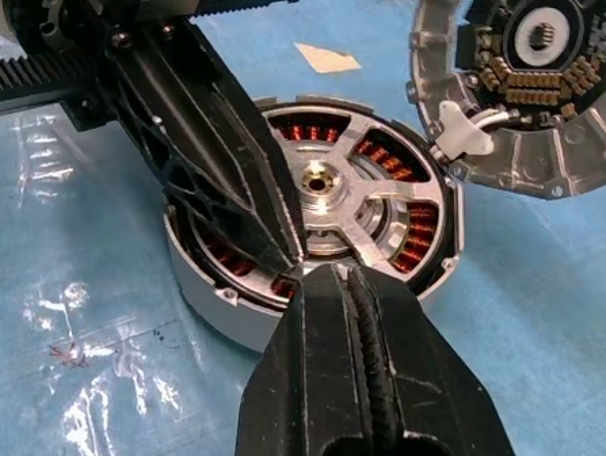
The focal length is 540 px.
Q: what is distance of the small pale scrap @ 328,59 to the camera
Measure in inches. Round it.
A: Somewhere near 11 in.
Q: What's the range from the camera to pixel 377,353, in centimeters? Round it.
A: I'd estimate 7 cm.
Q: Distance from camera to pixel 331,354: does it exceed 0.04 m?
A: Yes.
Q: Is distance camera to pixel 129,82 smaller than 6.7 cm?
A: No.
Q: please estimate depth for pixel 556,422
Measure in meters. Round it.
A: Pixel 556,422 sits about 0.16 m away.
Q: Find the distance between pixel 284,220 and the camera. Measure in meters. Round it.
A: Close to 0.14 m.
